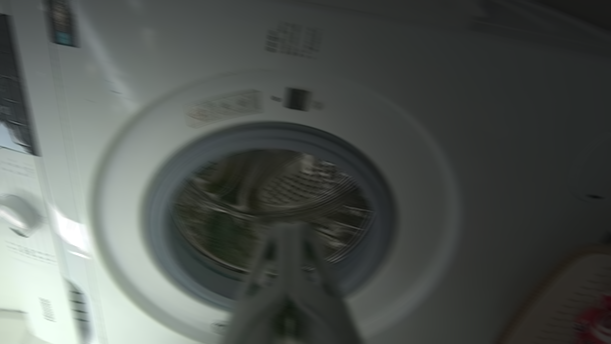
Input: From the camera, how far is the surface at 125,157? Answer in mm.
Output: Roughly 473 mm.
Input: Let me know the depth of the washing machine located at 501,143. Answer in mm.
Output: About 475 mm from the camera.
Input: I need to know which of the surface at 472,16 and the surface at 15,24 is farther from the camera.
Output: It's the surface at 472,16.
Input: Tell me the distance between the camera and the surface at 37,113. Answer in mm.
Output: Maybe 430 mm.
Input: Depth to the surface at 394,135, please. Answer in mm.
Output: It's roughly 483 mm from the lens.
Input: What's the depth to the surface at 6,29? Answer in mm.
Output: 386 mm from the camera.
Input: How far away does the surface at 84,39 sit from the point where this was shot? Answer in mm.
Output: I'd say 390 mm.
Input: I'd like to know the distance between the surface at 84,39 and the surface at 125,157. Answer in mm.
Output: Somewhere around 136 mm.
